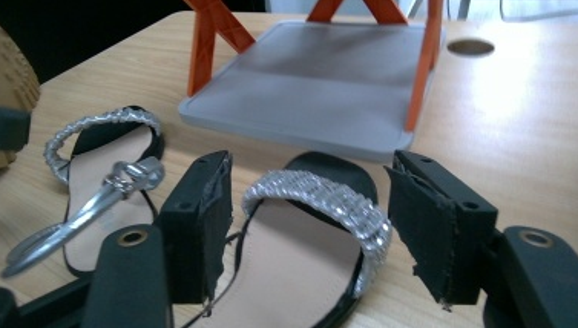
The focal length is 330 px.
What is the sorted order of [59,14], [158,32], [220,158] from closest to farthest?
1. [220,158]
2. [158,32]
3. [59,14]

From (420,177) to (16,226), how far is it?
0.325 metres

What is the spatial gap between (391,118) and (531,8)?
203.5 cm

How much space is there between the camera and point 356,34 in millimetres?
437

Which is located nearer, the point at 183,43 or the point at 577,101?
the point at 577,101

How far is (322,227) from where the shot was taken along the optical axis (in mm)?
212

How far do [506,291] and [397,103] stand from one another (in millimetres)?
262

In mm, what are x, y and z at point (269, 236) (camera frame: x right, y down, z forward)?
(-13, 47, 214)

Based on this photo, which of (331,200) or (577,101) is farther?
(577,101)

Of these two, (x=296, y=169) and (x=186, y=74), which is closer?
(x=296, y=169)

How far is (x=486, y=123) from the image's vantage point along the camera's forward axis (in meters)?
0.286

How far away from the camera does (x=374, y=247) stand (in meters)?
0.171

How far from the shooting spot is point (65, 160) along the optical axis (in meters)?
0.303

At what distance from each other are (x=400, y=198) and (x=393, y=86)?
0.261m

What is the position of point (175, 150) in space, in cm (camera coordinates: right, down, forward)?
(-10.9, -1.3, 31.7)

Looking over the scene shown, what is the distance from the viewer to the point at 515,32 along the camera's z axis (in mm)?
400

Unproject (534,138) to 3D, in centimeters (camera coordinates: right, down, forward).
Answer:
(19.4, -2.0, 26.5)

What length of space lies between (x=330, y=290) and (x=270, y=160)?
13.5 centimetres

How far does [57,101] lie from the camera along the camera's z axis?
1.424ft

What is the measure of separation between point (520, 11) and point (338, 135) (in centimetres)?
206.2

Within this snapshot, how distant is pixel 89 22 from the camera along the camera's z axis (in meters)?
0.995

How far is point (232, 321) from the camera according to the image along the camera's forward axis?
190 millimetres

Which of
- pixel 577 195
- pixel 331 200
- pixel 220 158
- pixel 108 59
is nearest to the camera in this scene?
pixel 220 158
